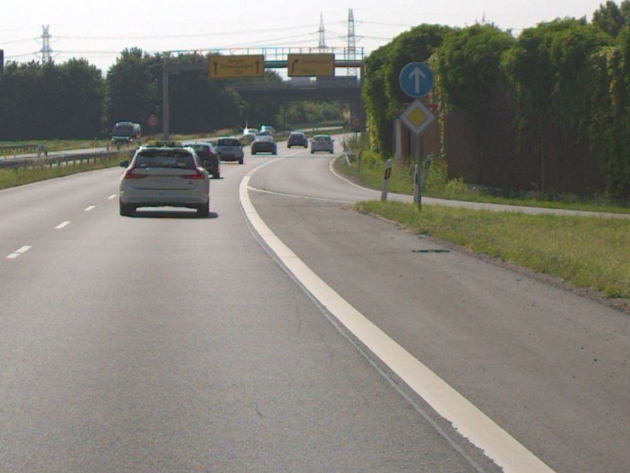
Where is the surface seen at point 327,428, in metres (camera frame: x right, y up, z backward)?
(0.06, -1.01, -13.71)

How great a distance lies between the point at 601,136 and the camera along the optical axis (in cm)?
7349

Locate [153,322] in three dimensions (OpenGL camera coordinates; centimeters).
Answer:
(-132, -70, -2107)

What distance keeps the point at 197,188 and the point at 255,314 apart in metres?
29.6

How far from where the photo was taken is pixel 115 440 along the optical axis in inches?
513

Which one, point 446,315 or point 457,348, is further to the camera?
point 446,315

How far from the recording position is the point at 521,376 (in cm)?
1694

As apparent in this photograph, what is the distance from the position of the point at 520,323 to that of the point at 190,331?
2997mm

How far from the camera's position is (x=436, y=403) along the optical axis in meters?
15.0

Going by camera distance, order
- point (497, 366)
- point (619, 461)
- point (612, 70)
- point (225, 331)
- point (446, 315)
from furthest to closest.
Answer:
point (612, 70), point (446, 315), point (225, 331), point (497, 366), point (619, 461)

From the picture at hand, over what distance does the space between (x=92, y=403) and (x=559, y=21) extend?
62493mm

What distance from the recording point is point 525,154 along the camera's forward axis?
8009 cm

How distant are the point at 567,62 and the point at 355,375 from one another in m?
59.3

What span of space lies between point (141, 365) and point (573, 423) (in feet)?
12.6

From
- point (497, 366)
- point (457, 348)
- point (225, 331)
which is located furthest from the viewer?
point (225, 331)

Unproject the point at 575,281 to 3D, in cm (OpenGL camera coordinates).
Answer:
(280, -48, -2798)

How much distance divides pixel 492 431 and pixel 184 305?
9.90 metres

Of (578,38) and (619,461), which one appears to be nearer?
(619,461)

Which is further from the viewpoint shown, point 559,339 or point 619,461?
point 559,339

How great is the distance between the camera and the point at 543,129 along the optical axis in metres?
78.3

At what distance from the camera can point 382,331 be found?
807 inches

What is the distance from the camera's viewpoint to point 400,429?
13.7 m

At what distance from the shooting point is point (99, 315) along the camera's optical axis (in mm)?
21994
